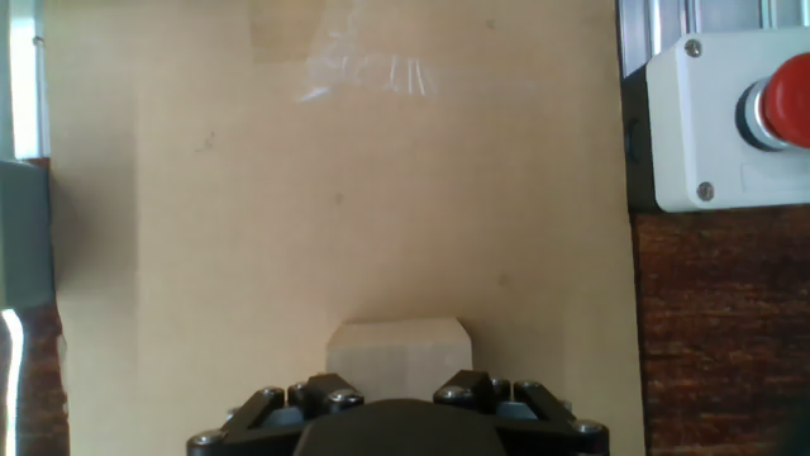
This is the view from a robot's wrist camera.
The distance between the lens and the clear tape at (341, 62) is 289 mm.
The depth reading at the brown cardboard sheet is 290 mm.
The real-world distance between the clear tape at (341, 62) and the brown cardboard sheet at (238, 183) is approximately 80 mm.
